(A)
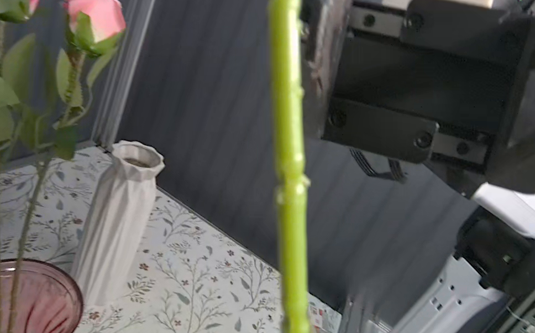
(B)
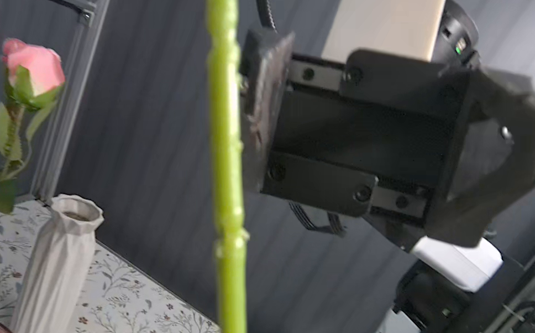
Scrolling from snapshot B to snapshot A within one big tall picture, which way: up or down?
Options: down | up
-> down
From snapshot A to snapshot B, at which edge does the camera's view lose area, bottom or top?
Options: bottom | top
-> bottom
